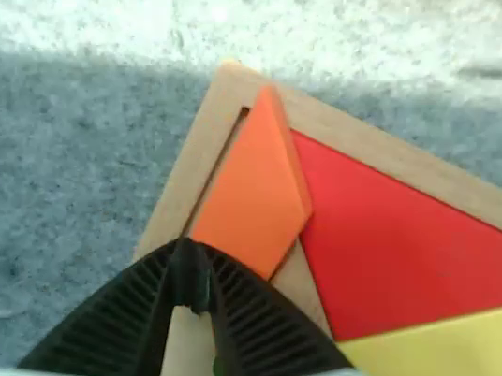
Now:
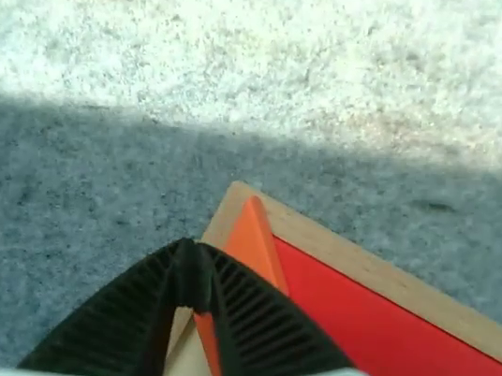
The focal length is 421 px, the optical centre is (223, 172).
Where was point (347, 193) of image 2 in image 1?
[373, 66]
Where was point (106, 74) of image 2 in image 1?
out of view
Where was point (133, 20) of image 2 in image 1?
out of view
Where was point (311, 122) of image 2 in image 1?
out of view
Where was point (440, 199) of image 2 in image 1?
[494, 65]
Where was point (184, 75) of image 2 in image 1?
out of view
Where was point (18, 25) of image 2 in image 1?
out of view
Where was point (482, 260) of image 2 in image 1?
out of view
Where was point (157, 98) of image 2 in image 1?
out of view
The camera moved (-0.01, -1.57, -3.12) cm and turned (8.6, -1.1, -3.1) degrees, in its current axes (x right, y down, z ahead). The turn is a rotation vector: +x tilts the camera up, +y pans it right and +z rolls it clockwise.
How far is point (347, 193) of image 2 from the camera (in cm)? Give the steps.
In image 1: (373, 66)
Lens distortion: small
Without the rotation = (373, 66) rotated by (-8.6, 1.1, 3.1) degrees = (382, 139)
Disparity in y = 139 - 193 = -54 px
Pixels from centre = 139 - 172 = -33 px
Depth = (focal length × move down - pixels from centre × move ahead) / disparity = (421 × (-1.57) - (-33) × (-3.12)) / (-54) = (-660.97 - 102.96) / (-54) = -763.93 / (-54) = 14.1 cm
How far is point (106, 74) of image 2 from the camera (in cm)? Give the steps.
In image 1: out of view, so can't triangulate
Depth by eye ≈ 15.7 cm
